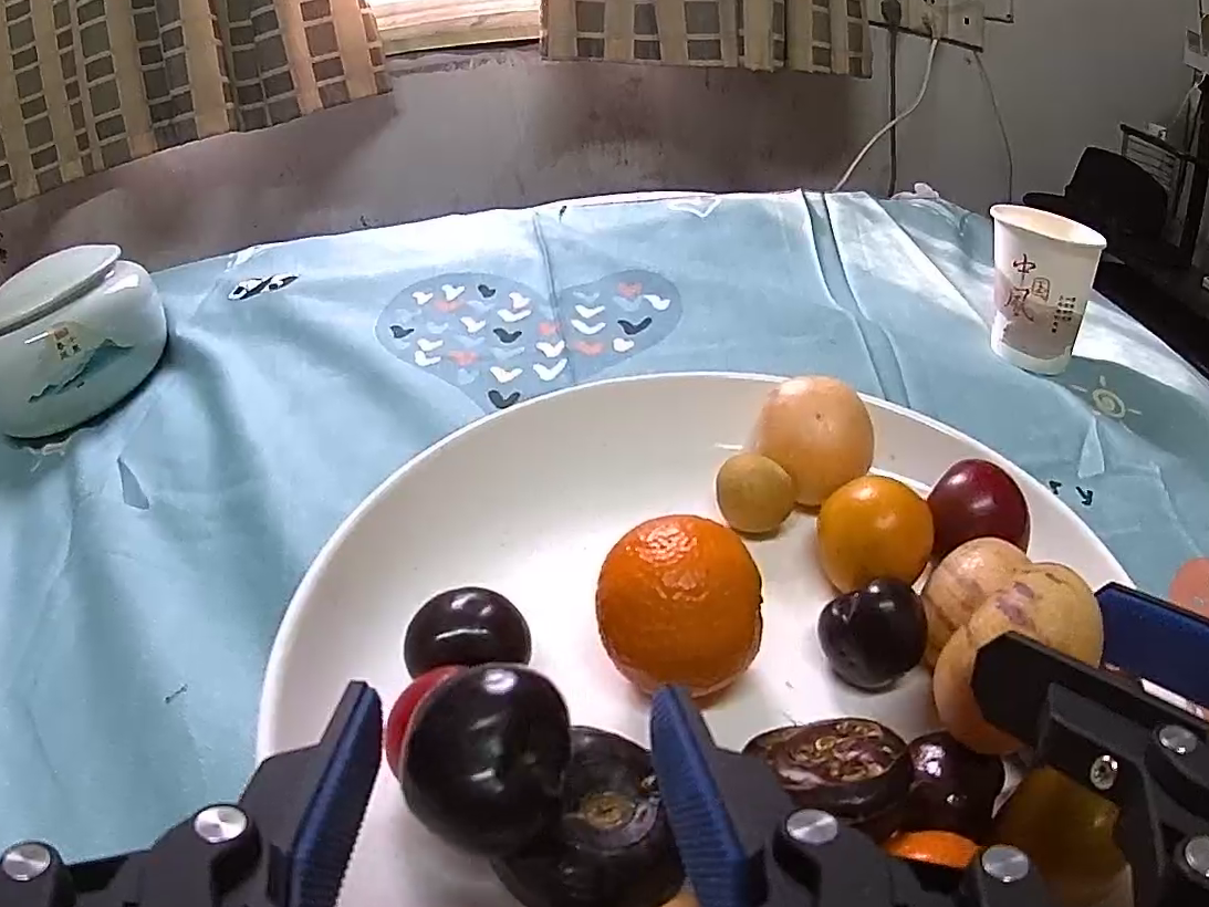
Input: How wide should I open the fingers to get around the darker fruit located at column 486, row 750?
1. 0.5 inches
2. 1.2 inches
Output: 2
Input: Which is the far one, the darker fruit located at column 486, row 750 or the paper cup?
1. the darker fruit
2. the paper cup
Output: 2
